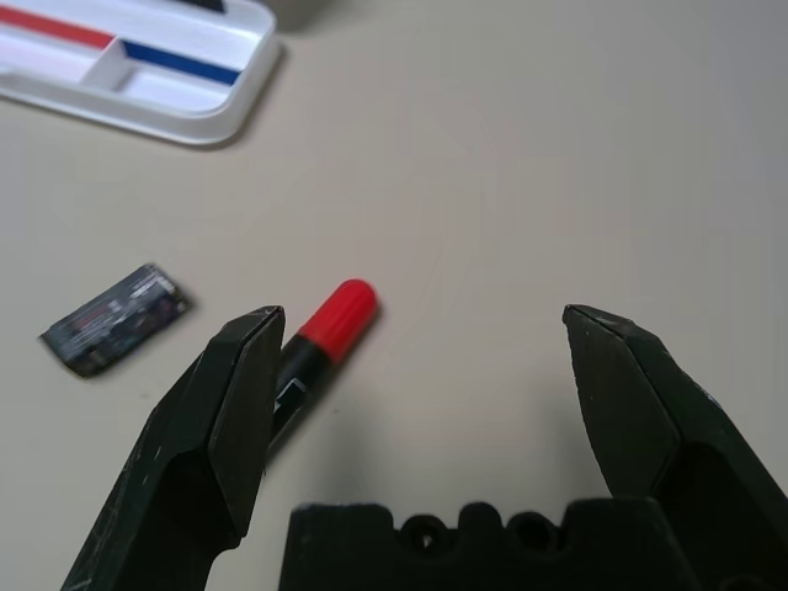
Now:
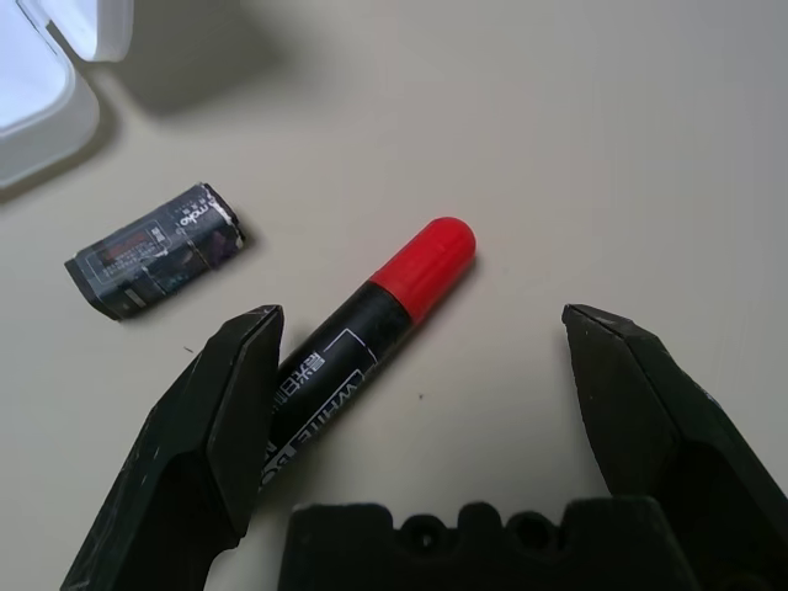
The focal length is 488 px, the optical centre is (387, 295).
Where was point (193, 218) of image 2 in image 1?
[143, 291]
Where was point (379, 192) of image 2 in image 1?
[291, 258]
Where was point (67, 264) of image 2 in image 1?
[41, 336]
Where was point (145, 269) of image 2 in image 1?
[106, 333]
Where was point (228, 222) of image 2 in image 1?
[170, 292]
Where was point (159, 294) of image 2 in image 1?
[117, 354]
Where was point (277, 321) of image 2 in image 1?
on the gripper
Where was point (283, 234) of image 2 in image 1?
[216, 297]
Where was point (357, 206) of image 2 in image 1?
[274, 270]
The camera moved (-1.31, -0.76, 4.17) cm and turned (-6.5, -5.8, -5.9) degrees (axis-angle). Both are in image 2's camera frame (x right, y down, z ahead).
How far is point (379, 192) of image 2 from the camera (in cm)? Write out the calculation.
In image 1: (291, 258)
Lens distortion: small
With the camera's turn undone = (291, 258) rotated by (6.5, 5.8, 5.9) degrees = (347, 195)
Parallax in x = 347 - 379 = -32 px
Pixels from centre = 347 - 387 = -40 px
Depth = (focal length × move right - pixels from centre × move ahead) / parallax = (488 × (-1.31) - (-40) × 4.17) / (-32) = (-639.28 - (-166.8)) / (-32) = -472.48 / (-32) = 14.8 cm
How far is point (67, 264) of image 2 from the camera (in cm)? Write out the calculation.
In image 1: (41, 336)
Lens distortion: small
With the camera's turn undone = (41, 336) rotated by (6.5, 5.8, 5.9) degrees = (111, 249)
Parallax in x = 111 - 67 = 44 px
Pixels from centre = 111 - 387 = -276 px
Depth = (focal length × move right - pixels from centre × move ahead) / parallax = (488 × (-1.31) - (-276) × 4.17) / 44 = (-639.28 - (-1150.92)) / 44 = 511.64 / 44 = 11.6 cm
